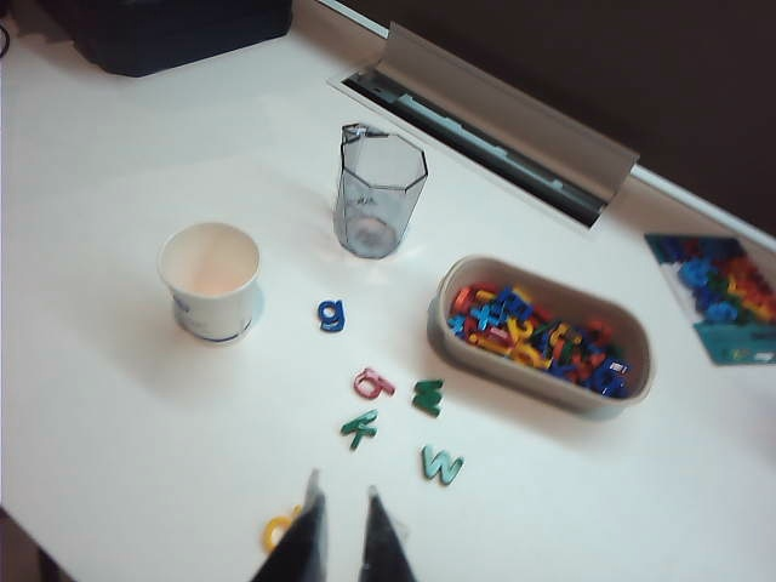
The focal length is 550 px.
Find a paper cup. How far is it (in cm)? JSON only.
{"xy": [209, 261], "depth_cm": 45.1}
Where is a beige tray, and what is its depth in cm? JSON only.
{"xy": [566, 303], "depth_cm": 51.3}
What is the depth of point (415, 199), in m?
0.498
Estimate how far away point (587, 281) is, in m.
0.583
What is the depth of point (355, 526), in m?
0.390
